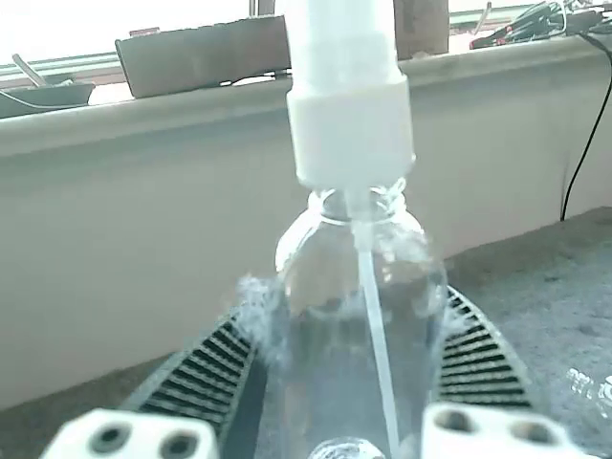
From where this photo was taken, how far away is pixel (x=32, y=410)?
The estimated depth of pixel (x=32, y=410) from the camera is 17.2 inches.
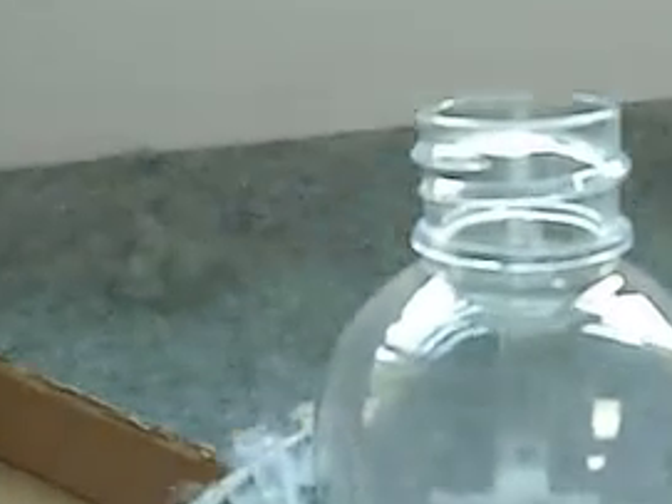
From where this photo was taken, how far away is pixel (x=531, y=443)?
The estimated depth of pixel (x=531, y=443) from the camera is 4.2 inches.
